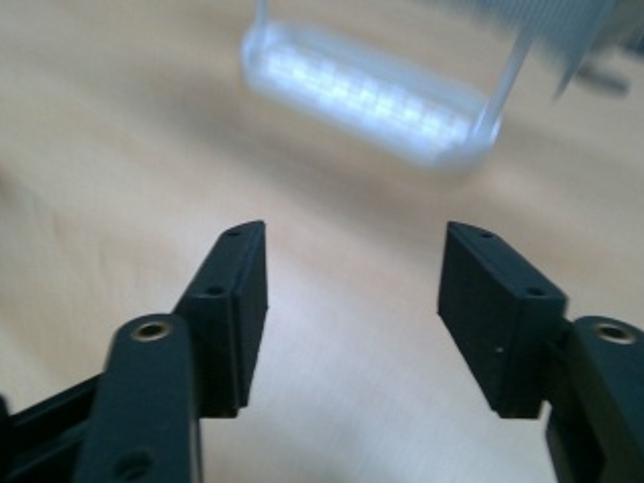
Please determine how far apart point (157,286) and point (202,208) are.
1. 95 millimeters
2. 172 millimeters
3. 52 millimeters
3. 52 millimeters
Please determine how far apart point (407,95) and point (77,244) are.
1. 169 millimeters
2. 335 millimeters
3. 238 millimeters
3. 238 millimeters
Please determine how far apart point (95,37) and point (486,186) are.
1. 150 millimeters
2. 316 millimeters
2. 316 millimeters
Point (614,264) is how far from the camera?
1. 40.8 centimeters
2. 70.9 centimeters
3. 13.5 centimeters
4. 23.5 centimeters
4. 23.5 centimeters
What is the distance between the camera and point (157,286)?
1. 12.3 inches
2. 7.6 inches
2. 7.6 inches
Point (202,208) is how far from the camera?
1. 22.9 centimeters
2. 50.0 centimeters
1. 22.9 centimeters
